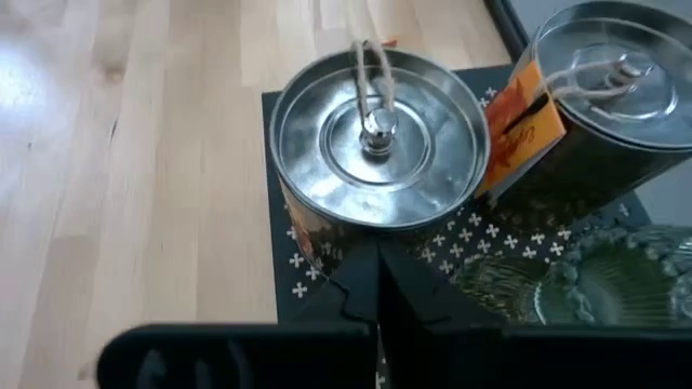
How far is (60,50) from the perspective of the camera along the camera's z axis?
443 mm

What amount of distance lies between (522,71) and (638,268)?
0.265 ft

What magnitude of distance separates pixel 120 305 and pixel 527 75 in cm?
35.5

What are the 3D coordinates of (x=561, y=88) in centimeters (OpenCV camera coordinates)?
(7.9, -3.8, 12.7)

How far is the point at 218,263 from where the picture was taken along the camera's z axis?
1.076ft

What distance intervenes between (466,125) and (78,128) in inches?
17.27

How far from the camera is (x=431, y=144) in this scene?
0.397 feet

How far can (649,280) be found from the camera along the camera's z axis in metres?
0.10

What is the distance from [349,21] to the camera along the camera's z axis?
466 millimetres

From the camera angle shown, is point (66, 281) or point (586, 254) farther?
point (66, 281)

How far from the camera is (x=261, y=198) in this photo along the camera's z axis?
0.36 meters

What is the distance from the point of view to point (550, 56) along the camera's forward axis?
0.14 meters

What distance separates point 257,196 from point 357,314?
1.018 feet

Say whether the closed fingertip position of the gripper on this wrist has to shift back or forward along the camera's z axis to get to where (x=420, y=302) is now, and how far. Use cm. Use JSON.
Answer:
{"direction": "back", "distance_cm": 4.3}

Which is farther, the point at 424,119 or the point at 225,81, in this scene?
the point at 225,81

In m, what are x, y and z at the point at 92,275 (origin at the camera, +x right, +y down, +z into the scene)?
(-0.234, 0.076, 0.323)

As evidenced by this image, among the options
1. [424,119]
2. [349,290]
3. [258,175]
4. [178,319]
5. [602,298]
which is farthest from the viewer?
[258,175]

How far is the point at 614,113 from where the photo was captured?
0.12 meters

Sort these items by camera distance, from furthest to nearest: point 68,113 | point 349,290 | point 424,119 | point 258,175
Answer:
1. point 68,113
2. point 258,175
3. point 424,119
4. point 349,290

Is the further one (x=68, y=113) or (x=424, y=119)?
(x=68, y=113)

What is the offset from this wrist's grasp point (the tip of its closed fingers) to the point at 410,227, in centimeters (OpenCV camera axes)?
(1.0, -0.8, -0.2)

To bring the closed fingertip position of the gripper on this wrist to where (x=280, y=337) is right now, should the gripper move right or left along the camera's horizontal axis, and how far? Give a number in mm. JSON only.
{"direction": "left", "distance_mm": 17}

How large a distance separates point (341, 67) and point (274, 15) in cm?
39.7

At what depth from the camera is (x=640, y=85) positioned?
0.424 feet

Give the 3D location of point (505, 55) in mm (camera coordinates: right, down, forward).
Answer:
(203, -173, 438)

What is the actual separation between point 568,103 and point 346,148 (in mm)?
82

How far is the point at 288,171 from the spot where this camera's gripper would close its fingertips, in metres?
0.04
